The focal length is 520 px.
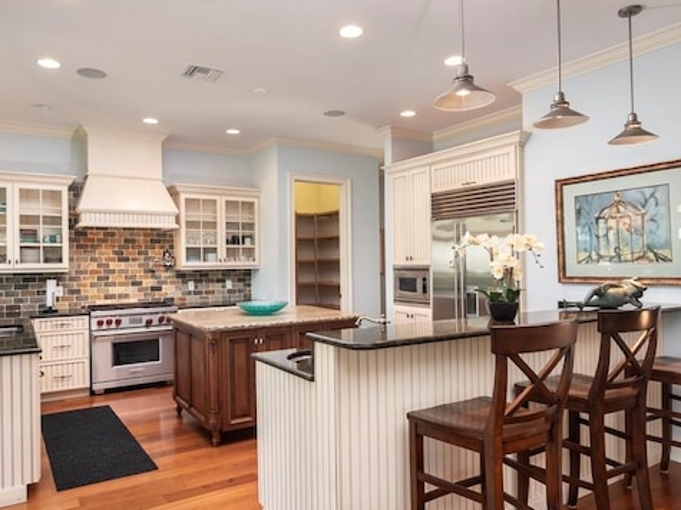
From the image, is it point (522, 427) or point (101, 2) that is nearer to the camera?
point (522, 427)

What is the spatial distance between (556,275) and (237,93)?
3.03 metres

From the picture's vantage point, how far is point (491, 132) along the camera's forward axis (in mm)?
5531

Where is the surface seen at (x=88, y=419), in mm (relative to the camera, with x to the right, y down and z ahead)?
(-2180, 1417, 4358)

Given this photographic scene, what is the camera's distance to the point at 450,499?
244cm

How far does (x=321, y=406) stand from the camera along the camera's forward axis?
2.16m

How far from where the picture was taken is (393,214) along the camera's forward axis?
5.64 m

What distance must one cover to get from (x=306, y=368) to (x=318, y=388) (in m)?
0.21

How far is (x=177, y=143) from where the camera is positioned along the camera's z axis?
6172mm

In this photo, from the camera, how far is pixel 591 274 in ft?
13.0

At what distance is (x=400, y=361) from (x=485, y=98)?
1.32 meters

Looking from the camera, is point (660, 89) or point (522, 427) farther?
point (660, 89)

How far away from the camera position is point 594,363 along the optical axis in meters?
3.19

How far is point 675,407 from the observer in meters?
3.62

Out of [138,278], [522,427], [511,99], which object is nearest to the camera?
[522,427]

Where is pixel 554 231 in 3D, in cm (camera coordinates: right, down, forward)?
(166, -18, 421)

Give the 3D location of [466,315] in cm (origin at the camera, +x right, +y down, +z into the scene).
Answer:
(113, 55, 479)

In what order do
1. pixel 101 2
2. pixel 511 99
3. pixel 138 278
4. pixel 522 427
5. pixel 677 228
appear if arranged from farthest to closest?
pixel 138 278 → pixel 511 99 → pixel 677 228 → pixel 101 2 → pixel 522 427

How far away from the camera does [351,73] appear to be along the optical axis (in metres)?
4.11

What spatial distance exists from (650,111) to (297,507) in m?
3.36

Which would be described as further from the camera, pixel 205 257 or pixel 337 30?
pixel 205 257

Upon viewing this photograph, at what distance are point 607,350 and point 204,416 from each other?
277cm

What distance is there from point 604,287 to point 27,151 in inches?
215
